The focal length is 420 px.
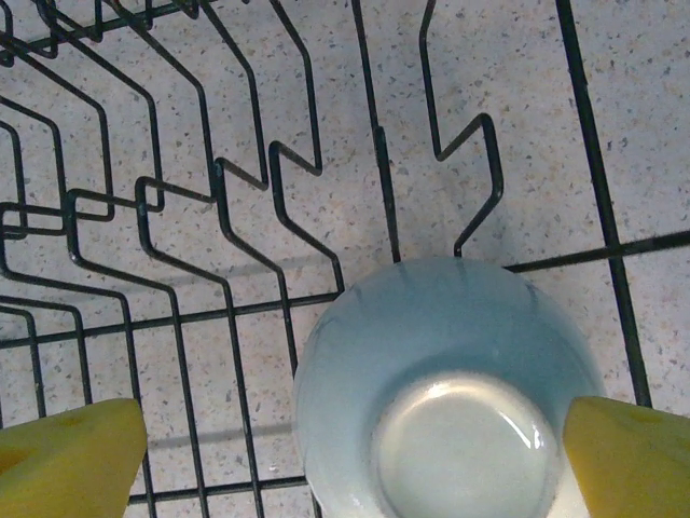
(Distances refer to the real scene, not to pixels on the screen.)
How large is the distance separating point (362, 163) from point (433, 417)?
0.13 meters

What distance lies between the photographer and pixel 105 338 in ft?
0.73

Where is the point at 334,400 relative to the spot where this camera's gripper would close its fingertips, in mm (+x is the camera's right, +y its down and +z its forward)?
(-5, 7, 34)

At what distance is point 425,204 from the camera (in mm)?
203

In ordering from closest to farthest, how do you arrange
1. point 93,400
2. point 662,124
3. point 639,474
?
point 639,474 → point 662,124 → point 93,400

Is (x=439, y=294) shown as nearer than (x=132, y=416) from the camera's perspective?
No

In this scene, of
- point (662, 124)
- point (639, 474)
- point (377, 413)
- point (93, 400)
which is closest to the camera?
point (639, 474)

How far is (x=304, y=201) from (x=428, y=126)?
70 millimetres

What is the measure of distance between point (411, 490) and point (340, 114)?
0.17 m

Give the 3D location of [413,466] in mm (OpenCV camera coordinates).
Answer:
(18, 55, 113)

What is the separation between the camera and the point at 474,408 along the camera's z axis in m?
0.11

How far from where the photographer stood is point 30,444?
0.07 meters

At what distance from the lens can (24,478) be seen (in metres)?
0.06

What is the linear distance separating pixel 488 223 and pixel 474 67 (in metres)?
0.08

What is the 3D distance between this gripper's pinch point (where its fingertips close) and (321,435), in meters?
0.04

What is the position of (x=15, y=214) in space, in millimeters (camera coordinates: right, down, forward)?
(-184, -27, 233)

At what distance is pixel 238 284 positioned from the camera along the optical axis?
21.4 cm

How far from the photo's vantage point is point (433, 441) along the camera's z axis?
4.44 inches

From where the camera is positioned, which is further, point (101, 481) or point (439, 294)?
point (439, 294)

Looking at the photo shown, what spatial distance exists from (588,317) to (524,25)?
141 millimetres

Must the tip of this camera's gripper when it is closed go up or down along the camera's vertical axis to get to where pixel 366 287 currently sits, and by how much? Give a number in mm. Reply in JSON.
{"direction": "up", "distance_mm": 26}

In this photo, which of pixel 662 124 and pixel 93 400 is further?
pixel 93 400

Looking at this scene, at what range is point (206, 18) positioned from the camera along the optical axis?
22.1 centimetres

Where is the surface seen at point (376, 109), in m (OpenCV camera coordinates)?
(0.015, -0.076, 0.207)

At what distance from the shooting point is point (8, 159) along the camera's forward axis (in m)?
0.23

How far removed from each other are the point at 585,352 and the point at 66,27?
0.29m

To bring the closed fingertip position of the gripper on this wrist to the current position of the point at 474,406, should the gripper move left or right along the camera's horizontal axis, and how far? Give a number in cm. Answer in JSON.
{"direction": "right", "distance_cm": 3.3}
